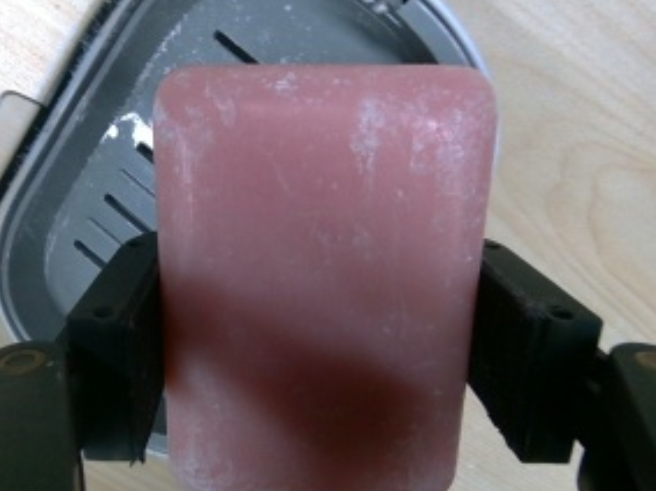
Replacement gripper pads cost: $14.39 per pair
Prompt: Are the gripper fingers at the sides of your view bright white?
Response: No, they're black.

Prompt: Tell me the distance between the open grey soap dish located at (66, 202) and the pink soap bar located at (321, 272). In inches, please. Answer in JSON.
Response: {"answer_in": 3.2}

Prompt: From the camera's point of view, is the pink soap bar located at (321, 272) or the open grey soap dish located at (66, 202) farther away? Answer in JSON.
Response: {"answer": "open grey soap dish"}

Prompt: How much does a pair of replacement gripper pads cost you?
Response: A pair of replacement gripper pads costs $14.39.

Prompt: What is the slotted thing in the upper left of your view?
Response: A grey soap dish.

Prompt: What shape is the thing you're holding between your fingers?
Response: A rectangle with rounded corners.

